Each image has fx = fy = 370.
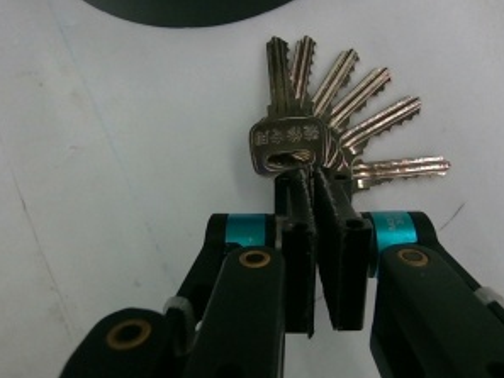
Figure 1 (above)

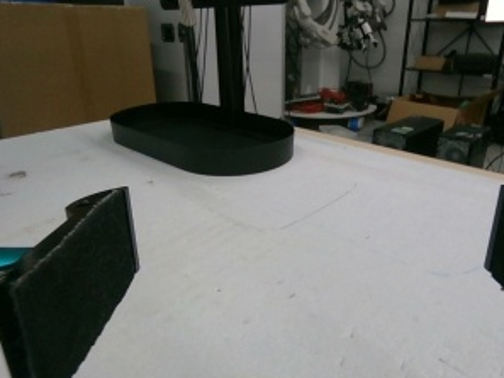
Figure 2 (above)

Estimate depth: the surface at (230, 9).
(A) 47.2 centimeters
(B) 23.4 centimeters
A
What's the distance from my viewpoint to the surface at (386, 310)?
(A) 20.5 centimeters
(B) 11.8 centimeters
A
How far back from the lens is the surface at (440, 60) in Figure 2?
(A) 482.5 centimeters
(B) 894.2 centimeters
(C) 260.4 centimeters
C
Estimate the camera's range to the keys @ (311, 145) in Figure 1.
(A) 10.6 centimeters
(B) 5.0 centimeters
A
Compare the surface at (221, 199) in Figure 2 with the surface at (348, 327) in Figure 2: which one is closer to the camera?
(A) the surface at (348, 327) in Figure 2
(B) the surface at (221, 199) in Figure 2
A
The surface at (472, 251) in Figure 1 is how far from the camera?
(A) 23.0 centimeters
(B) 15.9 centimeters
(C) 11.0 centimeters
C
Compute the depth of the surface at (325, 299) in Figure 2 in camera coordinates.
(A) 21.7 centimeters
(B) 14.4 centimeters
A
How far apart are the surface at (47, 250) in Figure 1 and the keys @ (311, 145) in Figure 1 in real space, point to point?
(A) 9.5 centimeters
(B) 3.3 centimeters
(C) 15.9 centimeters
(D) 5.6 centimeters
A
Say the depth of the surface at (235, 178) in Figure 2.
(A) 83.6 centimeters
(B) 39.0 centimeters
B
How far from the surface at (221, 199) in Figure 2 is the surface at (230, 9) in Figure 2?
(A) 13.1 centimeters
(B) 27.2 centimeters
B
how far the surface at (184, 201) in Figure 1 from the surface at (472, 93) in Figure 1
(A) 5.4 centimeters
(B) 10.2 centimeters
B
